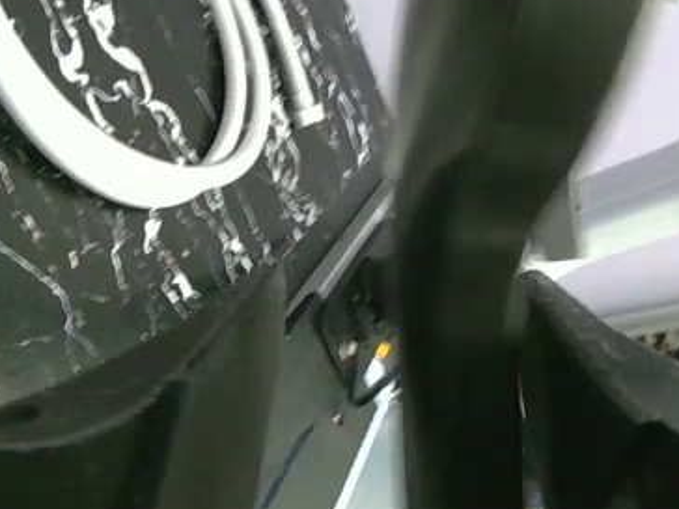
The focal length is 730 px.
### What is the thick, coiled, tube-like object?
It is a length of flexible hose.

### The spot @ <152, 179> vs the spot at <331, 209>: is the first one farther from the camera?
No.

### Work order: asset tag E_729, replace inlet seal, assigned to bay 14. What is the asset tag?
E_729

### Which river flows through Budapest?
The Danube

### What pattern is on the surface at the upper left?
It has a marble-like pattern of pale, jagged veins on a dark background.

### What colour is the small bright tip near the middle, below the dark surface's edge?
The small tip is orange-yellow.

